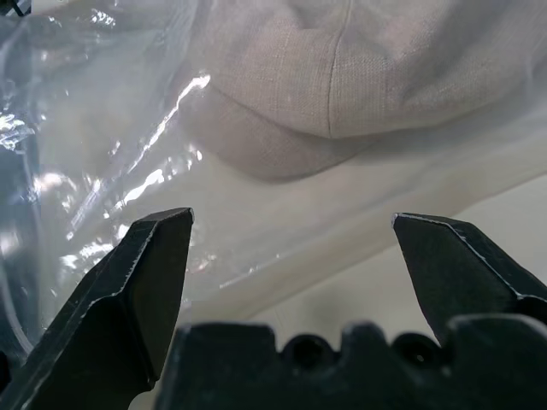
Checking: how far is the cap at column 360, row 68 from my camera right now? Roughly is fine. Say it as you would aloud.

thirteen centimetres

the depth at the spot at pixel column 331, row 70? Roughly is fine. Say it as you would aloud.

thirteen centimetres

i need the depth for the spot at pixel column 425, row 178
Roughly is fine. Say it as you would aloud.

sixteen centimetres

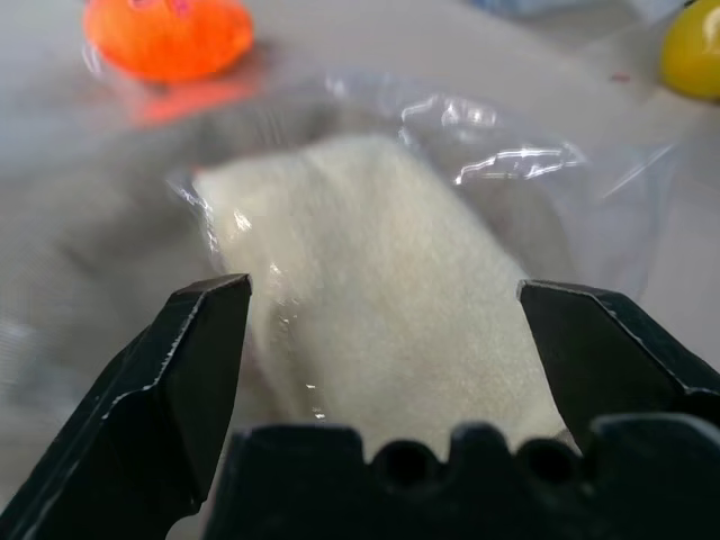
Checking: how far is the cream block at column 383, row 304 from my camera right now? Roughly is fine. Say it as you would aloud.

thirteen centimetres

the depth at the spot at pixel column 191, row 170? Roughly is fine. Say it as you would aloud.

seventeen centimetres

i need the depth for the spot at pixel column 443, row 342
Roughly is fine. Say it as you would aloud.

thirteen centimetres

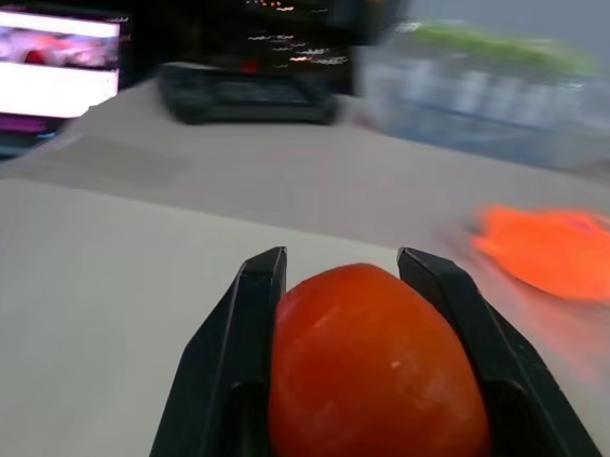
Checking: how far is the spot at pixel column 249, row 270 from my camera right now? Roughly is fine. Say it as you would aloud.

eight centimetres

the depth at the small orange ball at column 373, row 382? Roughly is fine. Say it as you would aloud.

six centimetres

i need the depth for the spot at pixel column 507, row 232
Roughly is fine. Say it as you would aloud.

twenty-eight centimetres

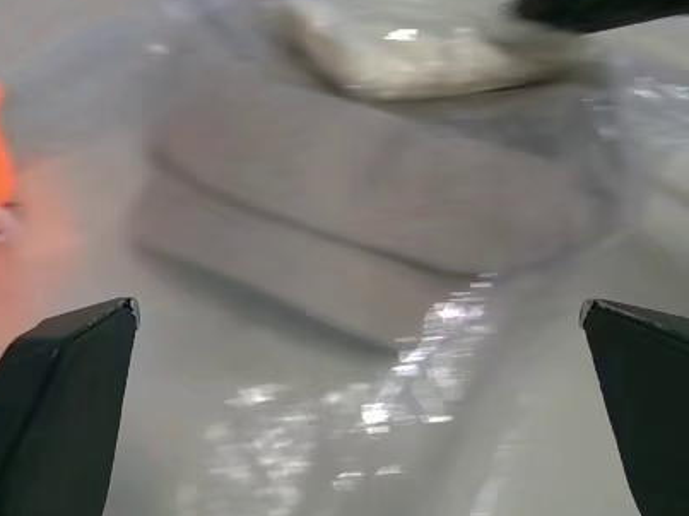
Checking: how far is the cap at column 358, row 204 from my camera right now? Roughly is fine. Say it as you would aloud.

twenty-five centimetres

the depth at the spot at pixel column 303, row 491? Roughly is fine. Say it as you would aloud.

nineteen centimetres

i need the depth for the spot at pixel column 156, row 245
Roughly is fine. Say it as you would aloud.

twenty-five centimetres

